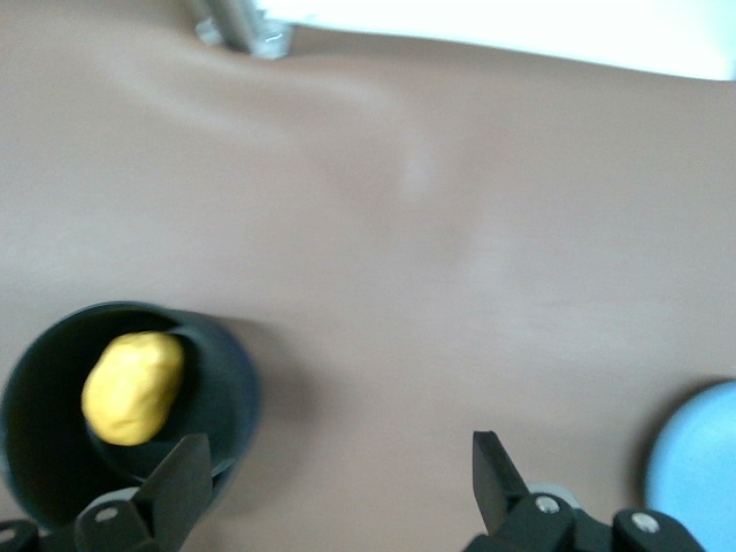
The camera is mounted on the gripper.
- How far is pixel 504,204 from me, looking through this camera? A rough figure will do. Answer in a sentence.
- That's 41 cm.
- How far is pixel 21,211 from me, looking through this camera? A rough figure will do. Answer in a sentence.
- That's 41 cm.
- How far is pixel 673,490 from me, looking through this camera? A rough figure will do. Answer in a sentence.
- That's 38 cm.
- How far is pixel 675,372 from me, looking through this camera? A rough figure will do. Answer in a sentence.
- That's 40 cm.
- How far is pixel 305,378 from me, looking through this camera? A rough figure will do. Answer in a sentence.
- That's 40 cm.
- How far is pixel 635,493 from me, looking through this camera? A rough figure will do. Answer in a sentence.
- That's 39 cm.
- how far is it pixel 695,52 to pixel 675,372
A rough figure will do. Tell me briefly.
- ~30 cm
